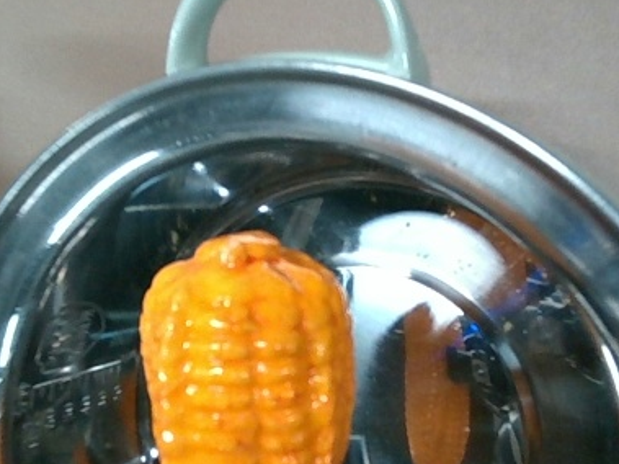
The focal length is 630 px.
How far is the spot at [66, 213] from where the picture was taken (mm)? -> 183 mm.
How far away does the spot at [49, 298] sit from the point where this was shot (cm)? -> 19.8 cm.
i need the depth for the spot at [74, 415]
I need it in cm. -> 21.9 cm.
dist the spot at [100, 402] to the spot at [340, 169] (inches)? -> 4.7 in.
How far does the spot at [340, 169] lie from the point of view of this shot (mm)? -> 209 mm.
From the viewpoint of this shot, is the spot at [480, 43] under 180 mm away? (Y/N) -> N.
